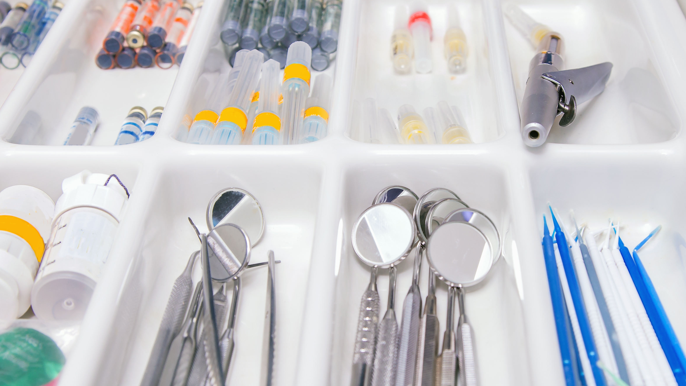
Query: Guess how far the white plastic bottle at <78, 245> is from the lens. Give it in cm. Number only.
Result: 30.3
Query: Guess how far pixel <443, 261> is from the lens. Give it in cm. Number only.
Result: 32.0
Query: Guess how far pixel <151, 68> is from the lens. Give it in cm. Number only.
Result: 43.9
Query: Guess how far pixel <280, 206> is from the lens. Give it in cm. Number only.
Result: 35.2
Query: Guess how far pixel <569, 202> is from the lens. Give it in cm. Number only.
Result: 34.9
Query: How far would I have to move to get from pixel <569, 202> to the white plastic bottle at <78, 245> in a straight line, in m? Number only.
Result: 0.193
